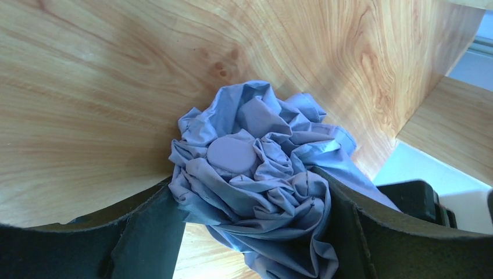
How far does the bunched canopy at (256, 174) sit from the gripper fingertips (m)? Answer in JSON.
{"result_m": 0.041}
